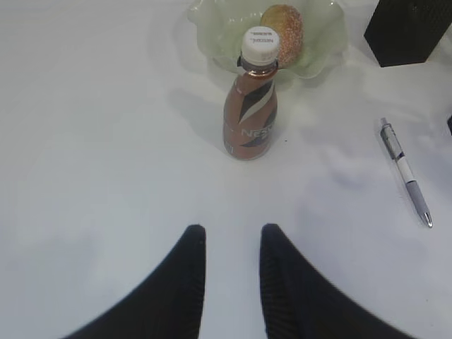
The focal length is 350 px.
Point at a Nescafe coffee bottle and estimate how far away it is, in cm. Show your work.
Pixel: (251, 102)
Endpoints: (232, 88), (276, 98)
Size in pixels = √((276 - 232)² + (98 - 88)²) = 45 px
Real size ≈ 4.6 cm
Distance from the camera = focal length × real size / size in pixels = 350 × 4.6 / 45 = 35.8 cm
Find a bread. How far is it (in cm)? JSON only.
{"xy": [283, 18], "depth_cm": 46.8}
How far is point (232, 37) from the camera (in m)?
0.530
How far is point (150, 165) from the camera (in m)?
0.417
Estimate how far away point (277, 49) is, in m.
0.300
